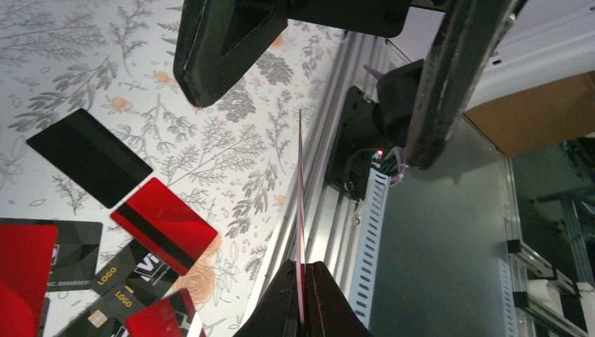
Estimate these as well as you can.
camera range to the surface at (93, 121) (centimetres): 28.0
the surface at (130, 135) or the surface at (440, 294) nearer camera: surface at (130, 135)
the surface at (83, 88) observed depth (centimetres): 28.4
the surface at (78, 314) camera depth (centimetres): 23.1
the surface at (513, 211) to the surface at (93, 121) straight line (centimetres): 86.6
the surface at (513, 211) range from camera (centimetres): 73.8
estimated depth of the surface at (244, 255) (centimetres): 32.2
